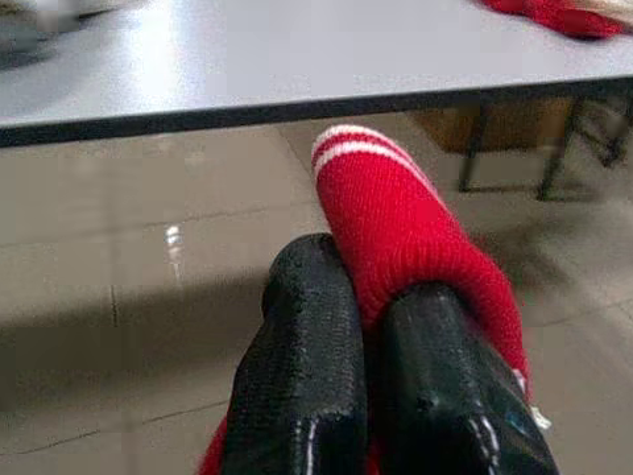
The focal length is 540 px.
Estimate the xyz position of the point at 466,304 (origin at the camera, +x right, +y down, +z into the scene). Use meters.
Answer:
(0.020, 0.009, 0.071)

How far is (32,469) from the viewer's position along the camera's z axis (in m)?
0.854

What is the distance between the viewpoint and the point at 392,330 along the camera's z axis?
0.066 meters

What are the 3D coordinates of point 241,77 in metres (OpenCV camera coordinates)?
(-0.056, -0.120, 0.395)

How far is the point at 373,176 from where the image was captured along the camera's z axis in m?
0.089

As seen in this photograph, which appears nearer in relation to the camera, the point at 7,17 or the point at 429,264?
the point at 429,264

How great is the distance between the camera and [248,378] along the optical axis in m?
0.064

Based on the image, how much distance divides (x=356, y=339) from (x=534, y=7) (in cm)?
59.0

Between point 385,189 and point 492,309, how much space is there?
0.025 meters

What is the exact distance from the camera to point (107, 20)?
0.465 meters

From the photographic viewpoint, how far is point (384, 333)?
6.8cm

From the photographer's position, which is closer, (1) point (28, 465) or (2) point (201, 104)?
(2) point (201, 104)

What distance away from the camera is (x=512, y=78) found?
435 mm

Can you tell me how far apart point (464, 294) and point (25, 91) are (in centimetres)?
36.4

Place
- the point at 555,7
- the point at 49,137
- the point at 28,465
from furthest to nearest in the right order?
the point at 28,465
the point at 555,7
the point at 49,137

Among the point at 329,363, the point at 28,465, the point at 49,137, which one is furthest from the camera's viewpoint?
the point at 28,465

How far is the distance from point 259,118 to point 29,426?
31.56 inches

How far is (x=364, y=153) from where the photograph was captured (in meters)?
0.095

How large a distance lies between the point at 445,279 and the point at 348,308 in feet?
0.044

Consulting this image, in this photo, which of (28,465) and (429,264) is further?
(28,465)

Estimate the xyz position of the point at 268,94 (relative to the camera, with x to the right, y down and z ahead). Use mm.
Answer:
(-34, -101, 376)

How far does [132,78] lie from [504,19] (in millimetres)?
394

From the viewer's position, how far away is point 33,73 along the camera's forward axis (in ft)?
1.213
